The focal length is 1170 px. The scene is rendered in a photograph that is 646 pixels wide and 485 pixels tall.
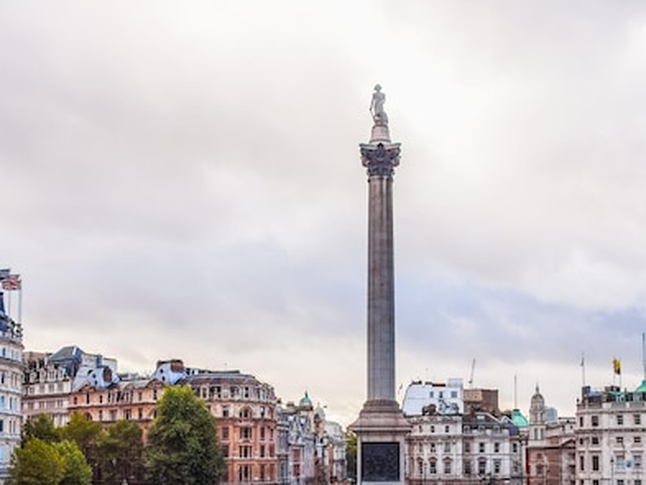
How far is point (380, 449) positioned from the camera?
76.9m

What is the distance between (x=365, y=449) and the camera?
252 feet

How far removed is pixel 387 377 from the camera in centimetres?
7928

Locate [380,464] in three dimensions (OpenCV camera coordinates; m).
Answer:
(3.78, 14.55, 76.48)

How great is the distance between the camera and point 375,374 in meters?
79.2

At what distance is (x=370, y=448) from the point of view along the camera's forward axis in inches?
3029

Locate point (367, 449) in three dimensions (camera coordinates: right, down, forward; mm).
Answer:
(2936, 13654, 76946)

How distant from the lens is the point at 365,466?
251ft

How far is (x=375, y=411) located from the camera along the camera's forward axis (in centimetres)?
7780

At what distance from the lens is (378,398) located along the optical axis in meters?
78.8

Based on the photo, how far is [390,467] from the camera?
76398 mm
